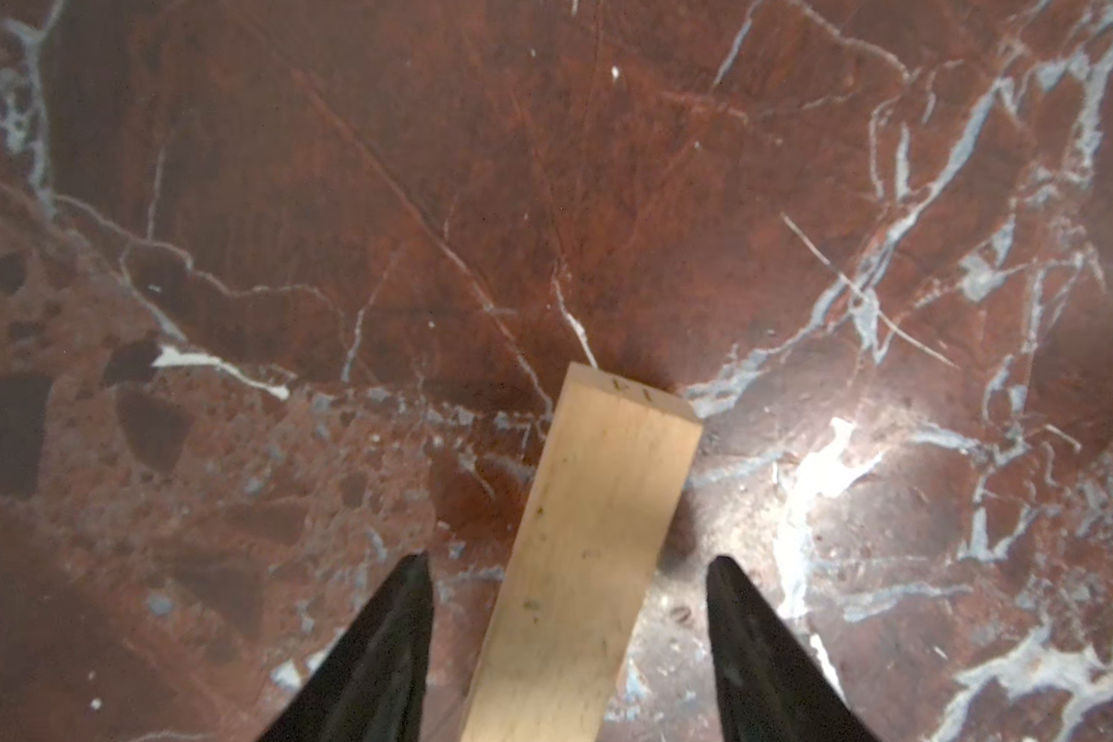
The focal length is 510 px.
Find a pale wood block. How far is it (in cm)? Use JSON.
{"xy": [626, 431], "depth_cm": 8.9}
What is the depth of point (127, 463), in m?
0.10
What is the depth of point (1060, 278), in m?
0.10
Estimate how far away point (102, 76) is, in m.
0.10
